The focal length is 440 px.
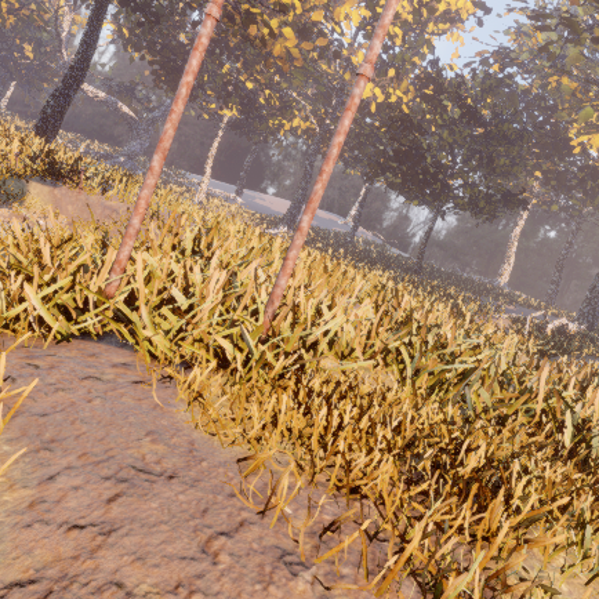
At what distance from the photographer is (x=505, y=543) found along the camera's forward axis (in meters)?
3.25

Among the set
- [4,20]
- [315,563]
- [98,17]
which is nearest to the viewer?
[315,563]

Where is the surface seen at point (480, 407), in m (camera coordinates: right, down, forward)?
(2.48, 1.46, 5.91)

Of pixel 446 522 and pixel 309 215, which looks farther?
pixel 309 215

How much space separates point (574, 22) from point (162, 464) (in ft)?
108

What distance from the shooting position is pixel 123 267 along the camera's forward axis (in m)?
6.06

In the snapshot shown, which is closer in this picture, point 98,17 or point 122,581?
point 122,581

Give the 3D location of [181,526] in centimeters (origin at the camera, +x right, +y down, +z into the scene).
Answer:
(-73, 142, 292)

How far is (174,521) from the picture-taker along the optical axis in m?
2.95

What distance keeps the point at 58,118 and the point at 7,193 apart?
46.3 feet

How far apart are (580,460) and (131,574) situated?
16.9 feet

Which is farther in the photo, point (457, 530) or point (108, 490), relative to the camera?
point (457, 530)

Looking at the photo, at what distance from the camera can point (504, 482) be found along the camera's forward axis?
3.91m

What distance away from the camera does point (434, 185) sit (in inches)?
1301

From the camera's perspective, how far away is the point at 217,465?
12.0 feet

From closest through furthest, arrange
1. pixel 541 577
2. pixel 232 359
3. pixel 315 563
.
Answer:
pixel 315 563 → pixel 541 577 → pixel 232 359

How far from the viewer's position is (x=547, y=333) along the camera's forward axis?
74.6 feet

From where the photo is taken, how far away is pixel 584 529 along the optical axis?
12.1 feet

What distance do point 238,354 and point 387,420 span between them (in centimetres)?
178

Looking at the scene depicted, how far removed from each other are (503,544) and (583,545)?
999 millimetres

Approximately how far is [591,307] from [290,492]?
3463 centimetres

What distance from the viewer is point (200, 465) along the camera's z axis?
3.58 m

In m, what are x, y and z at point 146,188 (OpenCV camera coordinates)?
(-1.97, -1.47, 5.86)
